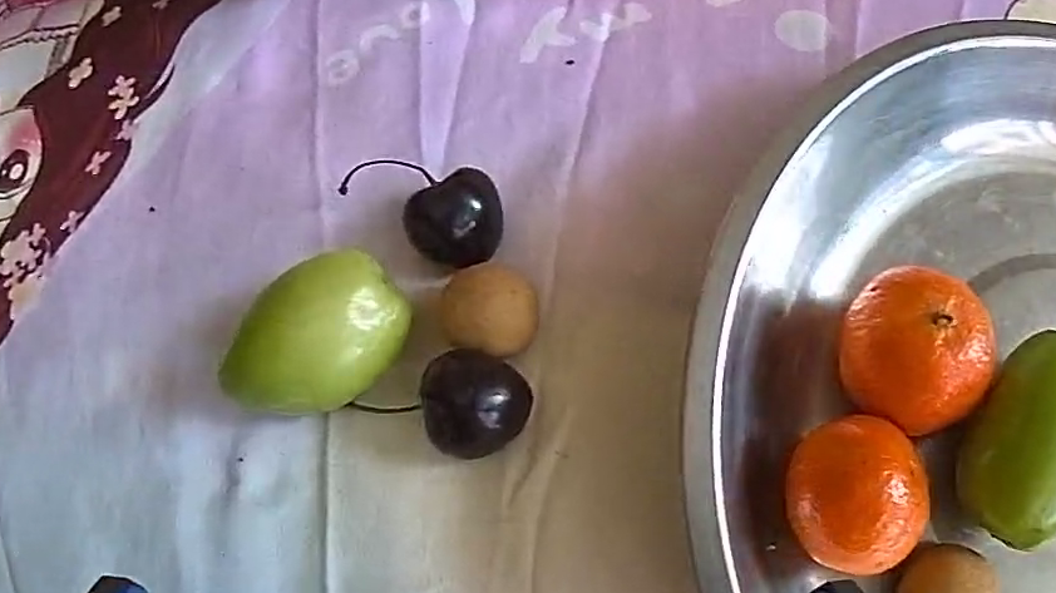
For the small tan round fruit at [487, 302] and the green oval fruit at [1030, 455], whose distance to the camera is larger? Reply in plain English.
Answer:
Probably the small tan round fruit.
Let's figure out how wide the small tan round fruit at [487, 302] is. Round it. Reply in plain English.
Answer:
It's about 3 cm across.
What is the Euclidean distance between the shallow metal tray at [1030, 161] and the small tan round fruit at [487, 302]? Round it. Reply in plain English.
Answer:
Around 17 cm, point to point.
